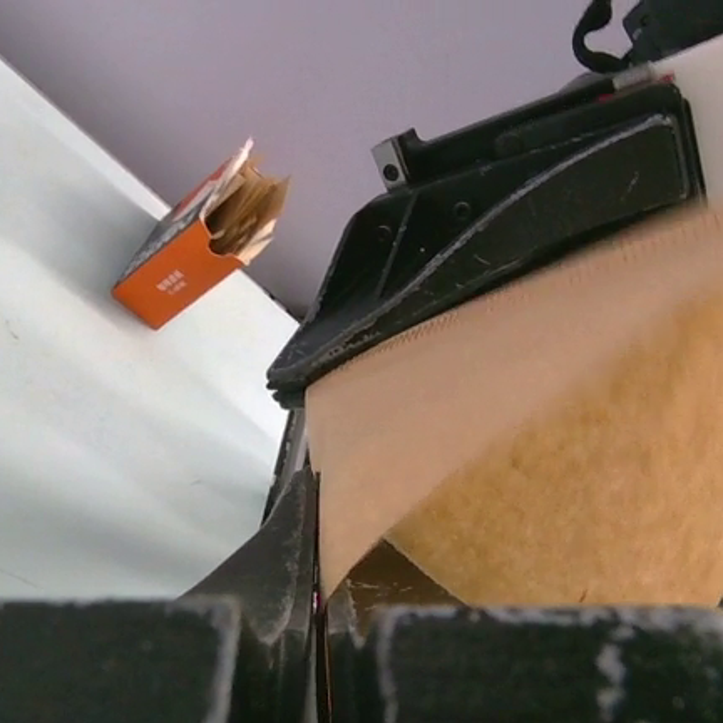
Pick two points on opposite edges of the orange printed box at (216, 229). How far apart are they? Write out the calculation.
Actual size ≈ 17.4 cm
Endpoints: (131, 308), (272, 179)
Size in pixels = √((272 − 131)² + (308 − 179)²) = 191 px
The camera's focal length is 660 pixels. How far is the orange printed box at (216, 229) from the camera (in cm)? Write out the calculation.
Distance from the camera = focal length × actual size / size in pixels = 660 × 17.4 / 191 = 60.1 cm
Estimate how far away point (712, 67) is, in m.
0.174
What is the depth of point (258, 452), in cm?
66.4
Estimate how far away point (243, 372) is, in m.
0.696
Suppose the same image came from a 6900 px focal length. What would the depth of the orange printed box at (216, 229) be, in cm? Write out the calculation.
Distance from the camera = focal length × actual size / size in pixels = 6900 × 17.4 / 191 = 628.6 cm
